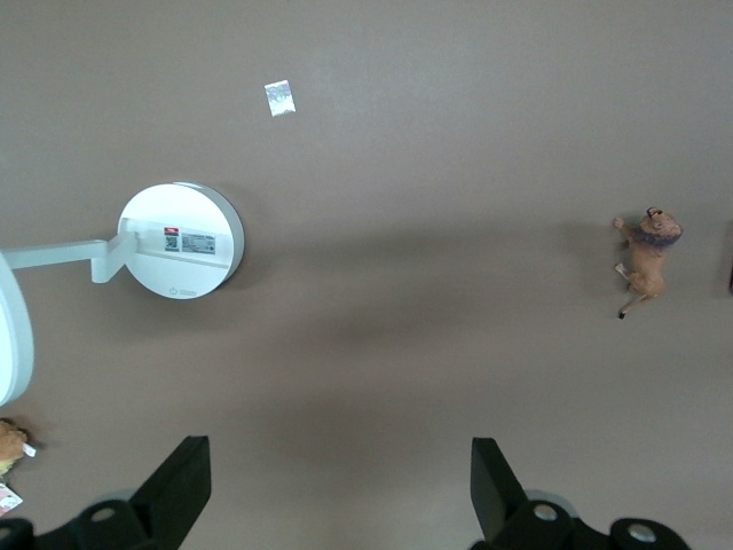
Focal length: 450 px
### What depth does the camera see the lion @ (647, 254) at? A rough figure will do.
423 mm

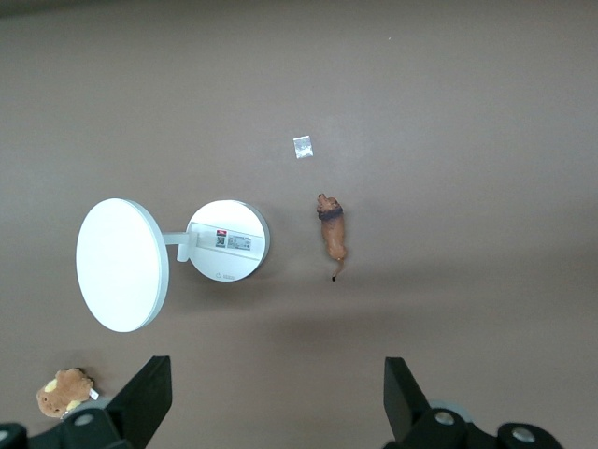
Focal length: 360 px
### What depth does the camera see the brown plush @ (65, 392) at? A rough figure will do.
571 mm

